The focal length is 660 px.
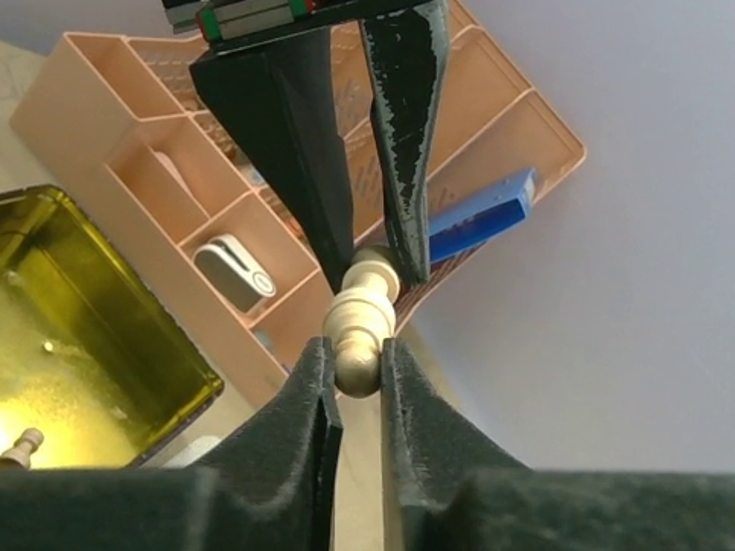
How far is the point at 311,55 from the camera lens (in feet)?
0.619

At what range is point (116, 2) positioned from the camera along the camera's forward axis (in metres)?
0.613

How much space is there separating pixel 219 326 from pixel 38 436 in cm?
16.5

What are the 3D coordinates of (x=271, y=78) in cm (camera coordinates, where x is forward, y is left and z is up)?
(17.0, 2.5, 5.1)

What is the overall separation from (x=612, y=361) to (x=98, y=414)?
50.5cm

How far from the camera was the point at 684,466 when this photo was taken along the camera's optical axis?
63.7cm

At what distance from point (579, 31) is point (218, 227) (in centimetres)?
46.7

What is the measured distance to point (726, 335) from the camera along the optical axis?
0.625 m

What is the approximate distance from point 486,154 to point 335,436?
63.3cm

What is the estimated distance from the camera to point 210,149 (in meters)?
0.517

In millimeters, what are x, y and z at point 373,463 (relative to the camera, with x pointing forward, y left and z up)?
(561, -5, -160)

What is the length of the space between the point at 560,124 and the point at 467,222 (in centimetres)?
18.2

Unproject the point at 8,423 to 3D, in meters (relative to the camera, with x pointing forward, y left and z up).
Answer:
(0.347, 0.191, -0.079)

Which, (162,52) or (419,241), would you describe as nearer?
(419,241)

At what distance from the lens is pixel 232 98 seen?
6.86 inches

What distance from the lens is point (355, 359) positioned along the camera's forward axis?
0.129 metres

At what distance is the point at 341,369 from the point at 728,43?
26.45 inches

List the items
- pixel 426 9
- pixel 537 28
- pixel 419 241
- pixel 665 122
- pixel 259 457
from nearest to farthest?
pixel 259 457 → pixel 426 9 → pixel 419 241 → pixel 665 122 → pixel 537 28

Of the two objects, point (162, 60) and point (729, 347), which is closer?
point (162, 60)

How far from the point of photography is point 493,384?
2.461 feet

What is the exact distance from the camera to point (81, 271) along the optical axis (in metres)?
0.424

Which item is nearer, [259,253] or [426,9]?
[426,9]

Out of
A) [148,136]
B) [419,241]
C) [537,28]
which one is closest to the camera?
[419,241]
